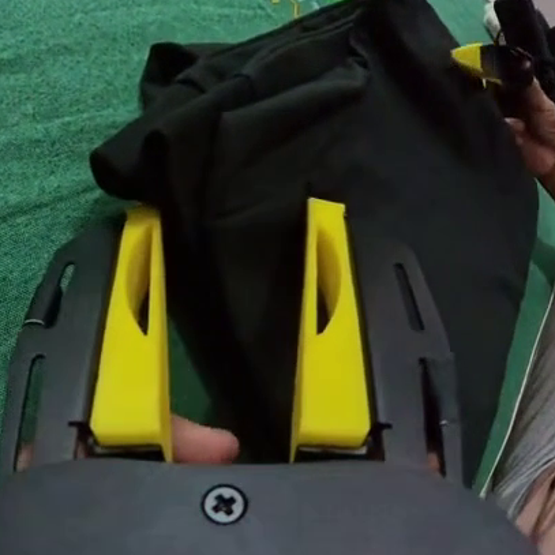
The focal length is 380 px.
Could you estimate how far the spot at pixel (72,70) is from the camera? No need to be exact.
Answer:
Approximately 17 cm.
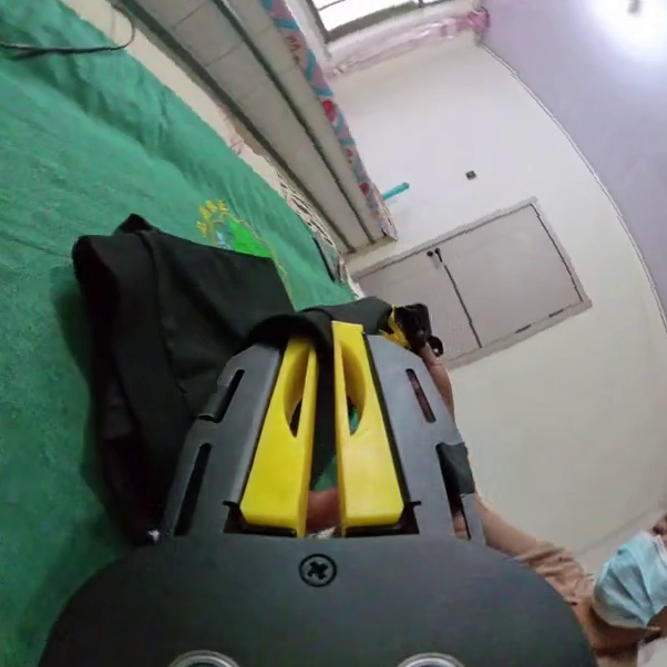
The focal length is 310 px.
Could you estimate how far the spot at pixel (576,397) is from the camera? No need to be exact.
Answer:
Approximately 238 cm.
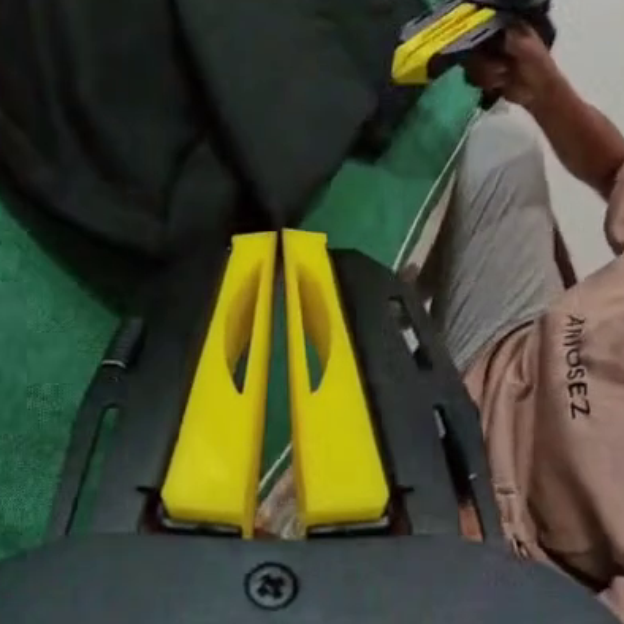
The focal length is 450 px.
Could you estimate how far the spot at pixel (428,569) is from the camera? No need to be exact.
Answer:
Approximately 5 cm.
